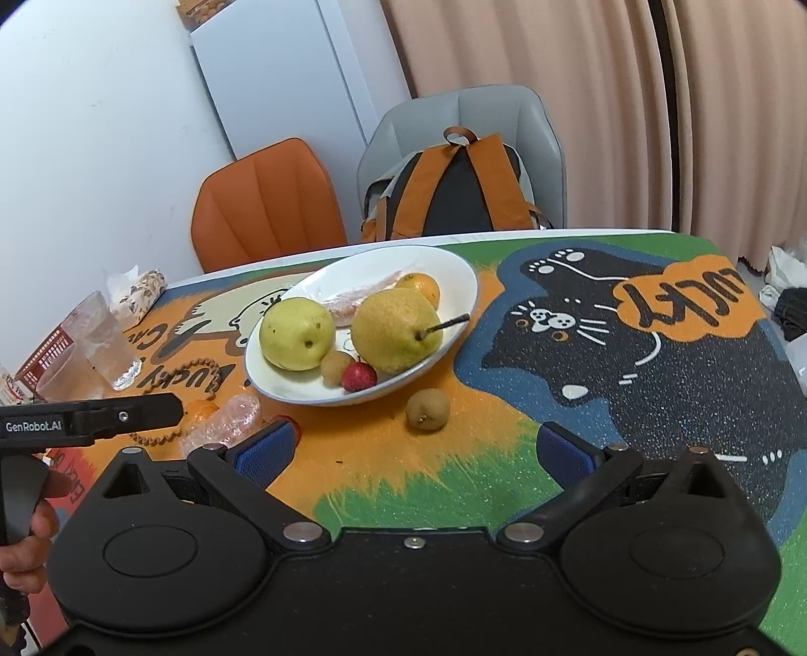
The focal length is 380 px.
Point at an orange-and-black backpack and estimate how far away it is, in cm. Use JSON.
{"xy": [455, 187], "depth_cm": 66.2}
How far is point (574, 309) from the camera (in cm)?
29.4
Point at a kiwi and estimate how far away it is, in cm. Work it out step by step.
Pixel: (427, 406)
Endpoints: (405, 409), (449, 409)
Size in the image = 449 - 405 = 44 px
True size ≈ 2.8 cm
Distance from the camera = focal length · true size / size in the image = 380 · 2.8 / 44 = 24.2 cm
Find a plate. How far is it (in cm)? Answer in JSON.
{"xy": [388, 263], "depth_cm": 37.7}
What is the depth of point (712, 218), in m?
1.140
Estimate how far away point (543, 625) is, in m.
0.036
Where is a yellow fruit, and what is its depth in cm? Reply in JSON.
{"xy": [391, 317], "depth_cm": 23.6}
